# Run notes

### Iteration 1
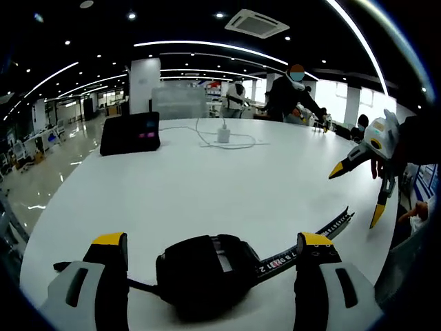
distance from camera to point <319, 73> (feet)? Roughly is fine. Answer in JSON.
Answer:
{"result_ft": 12}
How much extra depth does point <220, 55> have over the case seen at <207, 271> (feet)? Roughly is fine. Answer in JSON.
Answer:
{"result_ft": 12}
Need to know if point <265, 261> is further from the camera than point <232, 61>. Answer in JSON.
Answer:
{"result": false}
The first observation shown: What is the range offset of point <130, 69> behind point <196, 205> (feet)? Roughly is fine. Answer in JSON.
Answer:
{"result_ft": 11}
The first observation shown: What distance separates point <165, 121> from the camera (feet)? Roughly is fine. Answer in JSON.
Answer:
{"result_ft": 3}

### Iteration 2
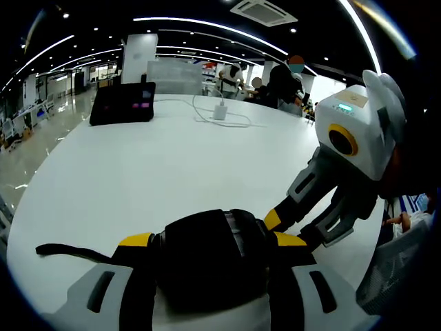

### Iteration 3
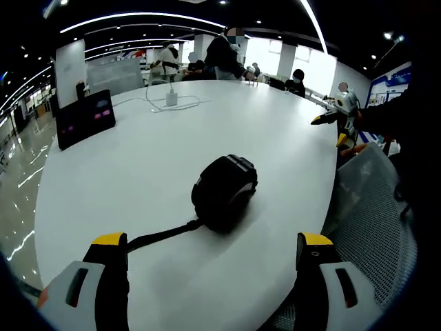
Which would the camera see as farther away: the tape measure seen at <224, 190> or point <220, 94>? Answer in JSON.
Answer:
{"result": "point <220, 94>"}
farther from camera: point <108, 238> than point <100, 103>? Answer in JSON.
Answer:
{"result": false}
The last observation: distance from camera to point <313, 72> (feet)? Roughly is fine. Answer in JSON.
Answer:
{"result_ft": 11}
